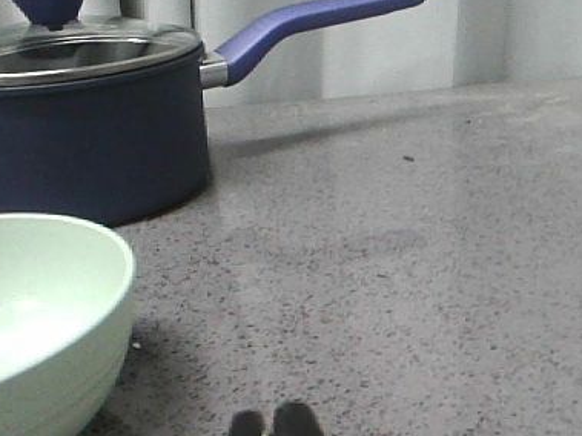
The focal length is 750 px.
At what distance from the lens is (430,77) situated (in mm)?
688

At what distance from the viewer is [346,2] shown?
0.526m

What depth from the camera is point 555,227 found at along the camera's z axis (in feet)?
1.278

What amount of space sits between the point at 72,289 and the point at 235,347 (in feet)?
0.222

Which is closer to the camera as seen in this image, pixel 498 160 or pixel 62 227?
pixel 62 227

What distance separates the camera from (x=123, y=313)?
231 mm

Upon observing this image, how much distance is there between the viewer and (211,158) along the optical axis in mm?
535

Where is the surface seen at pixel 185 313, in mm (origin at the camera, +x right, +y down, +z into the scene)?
(-47, 42, 329)

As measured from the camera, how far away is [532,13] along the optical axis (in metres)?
0.679

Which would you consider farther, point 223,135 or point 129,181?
point 223,135

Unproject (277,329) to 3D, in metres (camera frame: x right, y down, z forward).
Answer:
(-0.006, 0.046, 0.311)

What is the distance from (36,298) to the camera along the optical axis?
29.7 centimetres

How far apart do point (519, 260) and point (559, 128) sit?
22.4 cm

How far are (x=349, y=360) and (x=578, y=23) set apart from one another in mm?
508

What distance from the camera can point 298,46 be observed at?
67.2cm

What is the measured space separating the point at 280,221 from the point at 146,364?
0.146m

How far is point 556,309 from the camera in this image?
1.028ft

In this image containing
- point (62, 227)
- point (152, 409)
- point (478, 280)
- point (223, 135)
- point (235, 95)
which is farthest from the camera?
point (235, 95)

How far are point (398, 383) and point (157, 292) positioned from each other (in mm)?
130

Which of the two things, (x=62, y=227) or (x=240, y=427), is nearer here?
(x=240, y=427)

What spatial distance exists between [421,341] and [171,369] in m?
0.098

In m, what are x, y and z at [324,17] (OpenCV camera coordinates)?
(0.022, -0.134, 0.518)

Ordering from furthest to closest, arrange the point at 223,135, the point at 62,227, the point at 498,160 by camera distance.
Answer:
the point at 223,135, the point at 498,160, the point at 62,227
